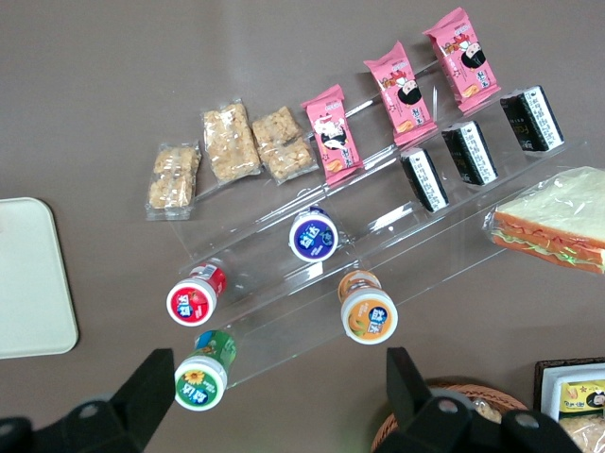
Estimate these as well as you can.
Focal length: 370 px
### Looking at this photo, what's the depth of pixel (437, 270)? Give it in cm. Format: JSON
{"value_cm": 59.2}

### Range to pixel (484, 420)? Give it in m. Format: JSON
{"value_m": 0.097}

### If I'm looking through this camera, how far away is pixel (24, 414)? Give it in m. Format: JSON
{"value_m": 0.645}

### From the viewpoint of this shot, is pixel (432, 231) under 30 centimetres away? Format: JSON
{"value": false}

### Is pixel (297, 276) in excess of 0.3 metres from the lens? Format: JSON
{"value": true}

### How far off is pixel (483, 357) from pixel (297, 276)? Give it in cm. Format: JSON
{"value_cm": 35.0}

